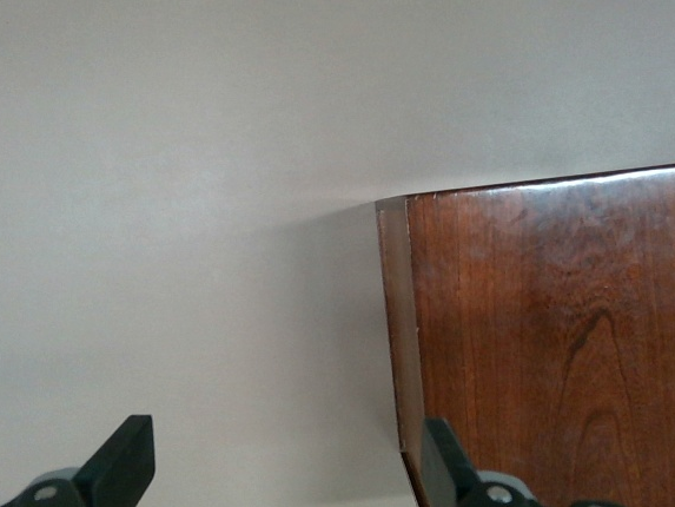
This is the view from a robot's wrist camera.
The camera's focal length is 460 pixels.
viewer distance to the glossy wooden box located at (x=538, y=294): 38.4 cm
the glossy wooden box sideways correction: 19.8 cm right
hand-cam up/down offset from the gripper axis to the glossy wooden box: 2.2 cm up
